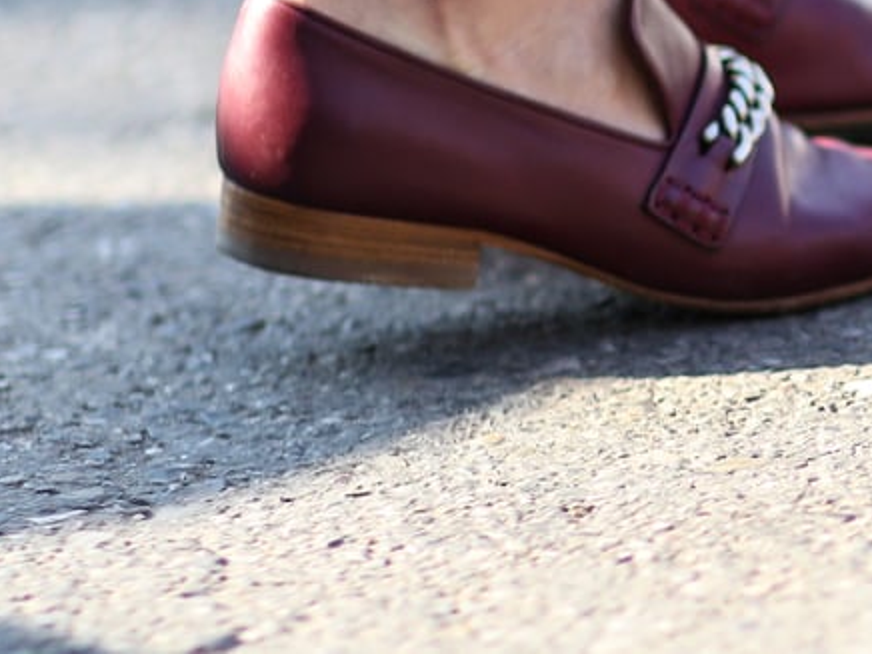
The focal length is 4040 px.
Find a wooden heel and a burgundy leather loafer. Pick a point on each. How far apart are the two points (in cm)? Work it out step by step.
Wooden heel: at (343, 243), depth ≈ 130.0 cm
Burgundy leather loafer: at (569, 179), depth ≈ 131.3 cm
Offset across the image ≈ 7.4 cm
Depth offset = 131.3 - 130.0 = 1.3 cm
Total distance = √(offset across the image² + depth offset²) = √(7.4² + 1.3²) = 7.5 cm
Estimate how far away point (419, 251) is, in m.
1.309
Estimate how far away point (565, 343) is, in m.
1.353
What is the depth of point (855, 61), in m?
1.500
